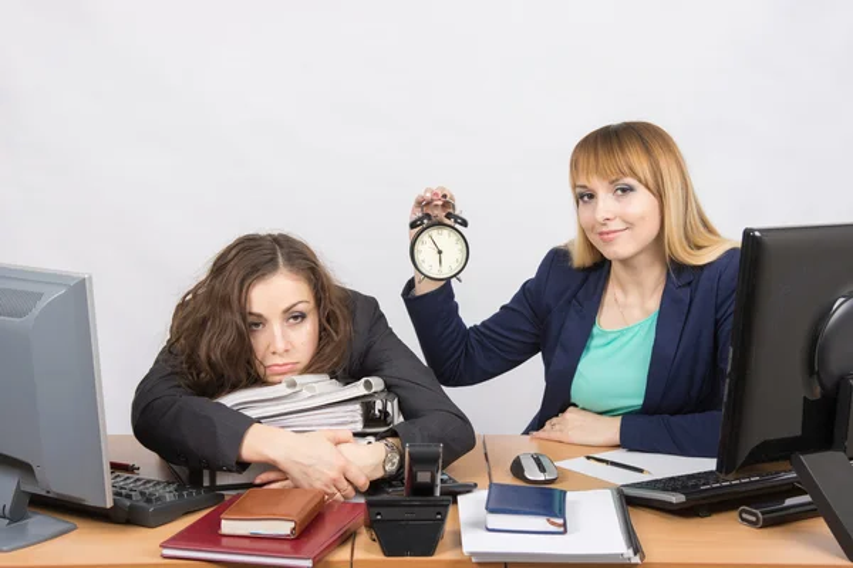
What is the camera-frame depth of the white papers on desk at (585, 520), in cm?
168.8
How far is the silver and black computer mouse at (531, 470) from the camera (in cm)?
215.4
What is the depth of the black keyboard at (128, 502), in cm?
191.5
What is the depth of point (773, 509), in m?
1.86
